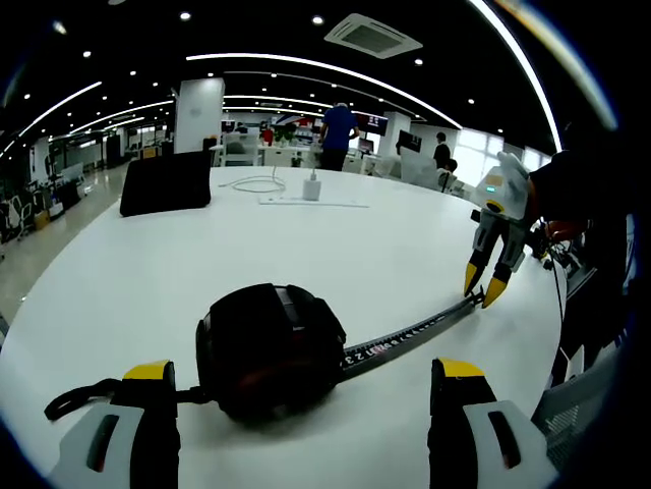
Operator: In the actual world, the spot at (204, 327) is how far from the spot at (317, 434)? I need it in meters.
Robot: 0.100 m
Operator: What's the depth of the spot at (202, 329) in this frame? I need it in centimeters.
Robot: 9.4 cm
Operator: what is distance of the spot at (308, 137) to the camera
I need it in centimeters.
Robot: 478.8 cm
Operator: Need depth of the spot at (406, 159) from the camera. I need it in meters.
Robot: 1.386 m
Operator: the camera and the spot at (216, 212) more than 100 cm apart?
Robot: no
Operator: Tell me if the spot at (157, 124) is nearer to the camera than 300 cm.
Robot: no
